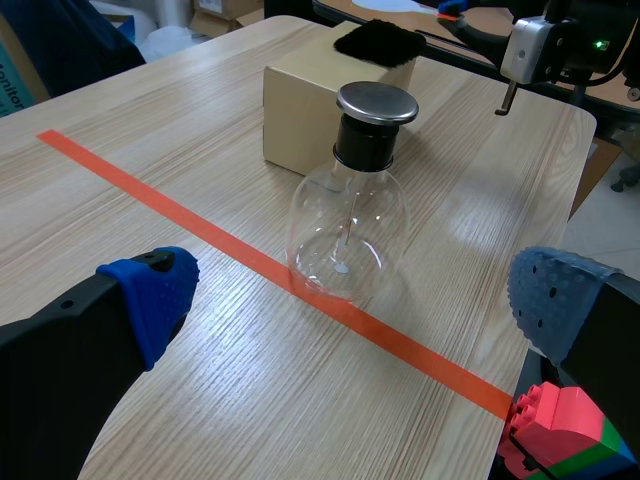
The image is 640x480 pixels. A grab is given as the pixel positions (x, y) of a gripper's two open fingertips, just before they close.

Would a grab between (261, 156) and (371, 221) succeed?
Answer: No

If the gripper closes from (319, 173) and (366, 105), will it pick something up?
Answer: Yes

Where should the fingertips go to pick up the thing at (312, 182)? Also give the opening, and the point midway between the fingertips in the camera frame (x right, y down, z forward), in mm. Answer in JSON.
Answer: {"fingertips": [[308, 120], [435, 167]], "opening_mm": 89, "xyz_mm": [29, -67, 249]}

